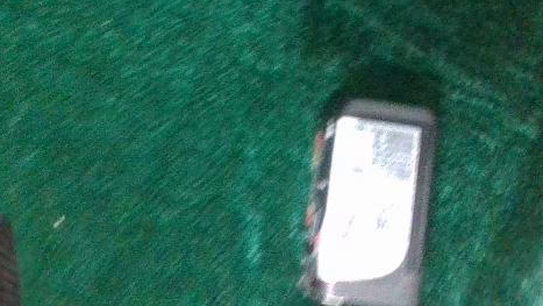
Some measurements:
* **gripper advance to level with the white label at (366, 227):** 12.5cm
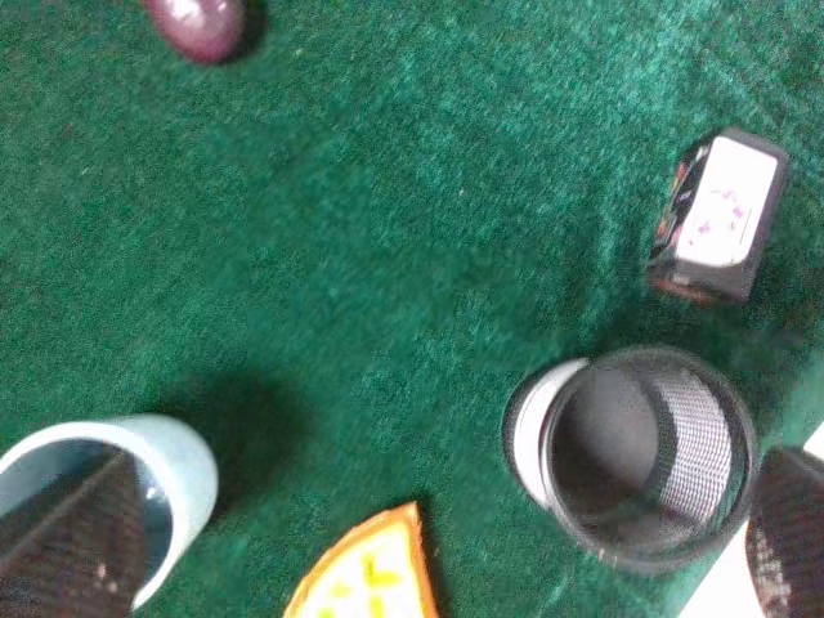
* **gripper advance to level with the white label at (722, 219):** 26.1cm
